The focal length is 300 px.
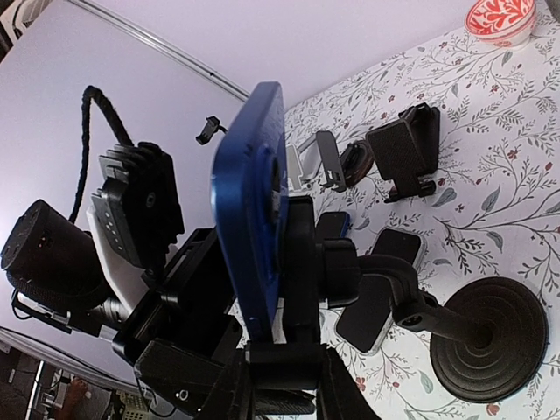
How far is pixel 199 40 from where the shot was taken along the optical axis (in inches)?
30.18

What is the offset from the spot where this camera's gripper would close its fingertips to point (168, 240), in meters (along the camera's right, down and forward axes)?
(-0.054, -0.037, 0.040)

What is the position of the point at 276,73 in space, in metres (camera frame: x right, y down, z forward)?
(-0.013, -0.386, 0.800)

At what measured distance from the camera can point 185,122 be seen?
876mm

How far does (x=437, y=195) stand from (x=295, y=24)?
0.515 m

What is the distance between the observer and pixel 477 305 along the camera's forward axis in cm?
21.8

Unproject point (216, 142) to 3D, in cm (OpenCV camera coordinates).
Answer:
(-20.8, -21.3, 92.8)

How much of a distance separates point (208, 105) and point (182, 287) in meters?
0.872

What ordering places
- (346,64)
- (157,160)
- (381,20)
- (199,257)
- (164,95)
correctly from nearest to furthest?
1. (157,160)
2. (199,257)
3. (381,20)
4. (346,64)
5. (164,95)

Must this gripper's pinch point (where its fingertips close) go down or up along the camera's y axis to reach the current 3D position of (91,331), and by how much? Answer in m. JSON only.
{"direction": "down", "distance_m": 0.052}

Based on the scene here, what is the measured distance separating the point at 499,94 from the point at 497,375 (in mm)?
322

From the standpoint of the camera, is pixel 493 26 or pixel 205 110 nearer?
pixel 493 26

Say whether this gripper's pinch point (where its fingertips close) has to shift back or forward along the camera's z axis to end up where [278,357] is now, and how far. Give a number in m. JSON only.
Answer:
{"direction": "back", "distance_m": 0.017}

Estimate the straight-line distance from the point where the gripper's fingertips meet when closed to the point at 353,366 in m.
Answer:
0.266

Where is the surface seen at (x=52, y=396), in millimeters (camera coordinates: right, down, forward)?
(-783, 645, 668)

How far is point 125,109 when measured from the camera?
0.783m

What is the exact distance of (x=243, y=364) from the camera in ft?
0.250

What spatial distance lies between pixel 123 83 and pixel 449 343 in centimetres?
98.4

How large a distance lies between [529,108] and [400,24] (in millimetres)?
344

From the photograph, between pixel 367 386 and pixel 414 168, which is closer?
pixel 367 386

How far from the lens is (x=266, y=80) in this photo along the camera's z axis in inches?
33.40

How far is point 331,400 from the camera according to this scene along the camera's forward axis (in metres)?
0.061

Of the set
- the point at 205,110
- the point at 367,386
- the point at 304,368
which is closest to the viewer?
the point at 304,368

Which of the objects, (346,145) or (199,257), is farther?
(346,145)

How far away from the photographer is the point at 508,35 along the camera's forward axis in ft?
0.812

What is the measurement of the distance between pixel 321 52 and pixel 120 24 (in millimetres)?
658

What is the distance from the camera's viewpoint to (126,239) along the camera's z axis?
0.110 m
